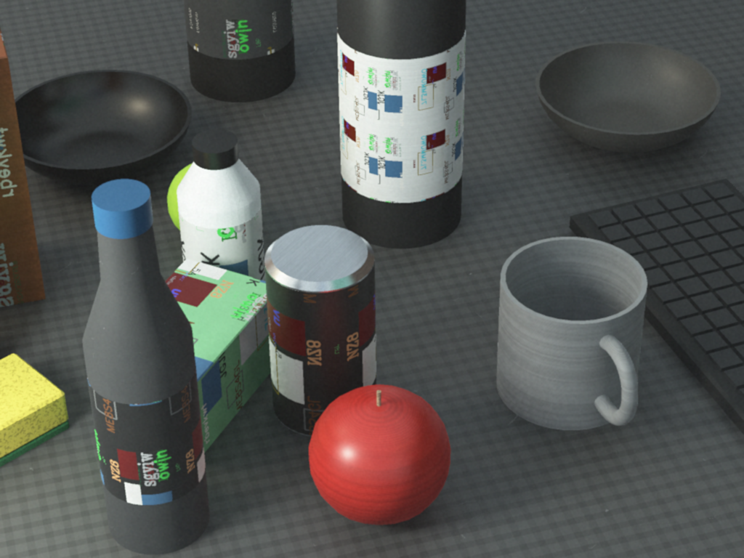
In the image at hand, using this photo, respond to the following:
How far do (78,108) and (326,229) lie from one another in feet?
1.311

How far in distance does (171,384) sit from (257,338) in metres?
0.170

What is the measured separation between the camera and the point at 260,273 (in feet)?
3.875

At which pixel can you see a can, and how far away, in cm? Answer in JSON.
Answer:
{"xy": [319, 320], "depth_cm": 102.2}

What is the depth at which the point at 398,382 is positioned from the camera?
112.5 centimetres

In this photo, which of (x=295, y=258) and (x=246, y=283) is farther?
(x=246, y=283)

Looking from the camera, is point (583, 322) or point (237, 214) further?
point (237, 214)

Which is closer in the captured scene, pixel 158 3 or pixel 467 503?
pixel 467 503

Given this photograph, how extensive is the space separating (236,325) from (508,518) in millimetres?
208

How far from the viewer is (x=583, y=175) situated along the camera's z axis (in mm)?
1319

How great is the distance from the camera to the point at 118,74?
1.380 m

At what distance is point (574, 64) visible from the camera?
1400 millimetres

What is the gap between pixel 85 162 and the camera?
1.335m

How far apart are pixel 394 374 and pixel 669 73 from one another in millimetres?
416

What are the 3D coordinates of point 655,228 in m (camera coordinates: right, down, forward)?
(0.203, -0.036, 1.235)

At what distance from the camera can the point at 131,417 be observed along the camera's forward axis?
94.1 cm

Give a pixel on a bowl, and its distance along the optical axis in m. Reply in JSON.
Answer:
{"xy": [100, 125], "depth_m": 1.376}

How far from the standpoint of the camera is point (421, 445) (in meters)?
0.981

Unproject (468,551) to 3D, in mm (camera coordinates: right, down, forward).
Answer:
(56, 158, 1003)
